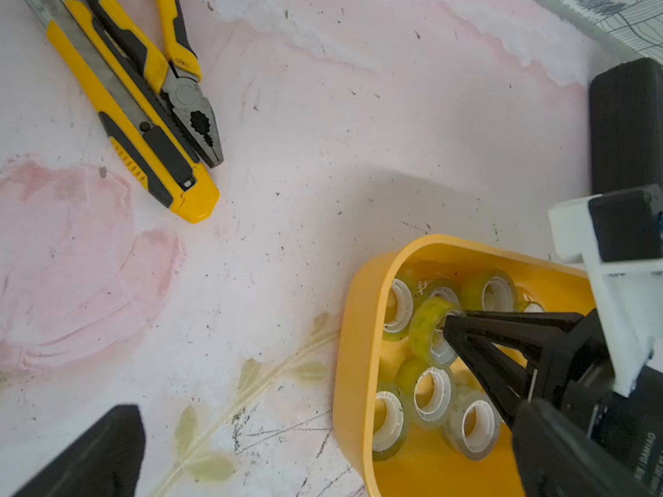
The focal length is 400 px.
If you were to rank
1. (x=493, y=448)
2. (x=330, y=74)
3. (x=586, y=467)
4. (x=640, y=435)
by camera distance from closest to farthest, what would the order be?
(x=586, y=467), (x=640, y=435), (x=330, y=74), (x=493, y=448)

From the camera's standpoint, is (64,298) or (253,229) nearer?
(64,298)

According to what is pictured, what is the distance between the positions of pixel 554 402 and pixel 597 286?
0.204 feet

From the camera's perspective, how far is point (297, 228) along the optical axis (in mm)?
284

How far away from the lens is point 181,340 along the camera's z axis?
248mm

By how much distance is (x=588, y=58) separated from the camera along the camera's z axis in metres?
0.463

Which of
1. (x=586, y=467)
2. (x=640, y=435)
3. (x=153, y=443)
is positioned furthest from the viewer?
(x=153, y=443)

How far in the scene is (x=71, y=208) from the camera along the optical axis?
22.2 centimetres

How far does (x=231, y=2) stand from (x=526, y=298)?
1.107 feet

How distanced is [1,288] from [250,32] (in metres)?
0.209

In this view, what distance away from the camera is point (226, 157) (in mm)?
262

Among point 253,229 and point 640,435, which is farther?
point 253,229

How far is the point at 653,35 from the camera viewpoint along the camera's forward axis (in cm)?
50.9

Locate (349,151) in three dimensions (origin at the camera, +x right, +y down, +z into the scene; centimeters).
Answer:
(1.4, -7.3, 30.5)

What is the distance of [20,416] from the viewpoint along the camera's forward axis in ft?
0.696

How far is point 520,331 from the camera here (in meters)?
0.252

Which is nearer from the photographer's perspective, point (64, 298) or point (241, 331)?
point (64, 298)

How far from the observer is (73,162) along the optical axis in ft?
0.728

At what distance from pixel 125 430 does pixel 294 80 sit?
24.9cm

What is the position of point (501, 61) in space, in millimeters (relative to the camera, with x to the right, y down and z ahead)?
(174, -181, 391)

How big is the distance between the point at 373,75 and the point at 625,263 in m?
0.215

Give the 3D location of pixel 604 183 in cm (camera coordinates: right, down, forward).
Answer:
(30.0, -6.9, 43.3)
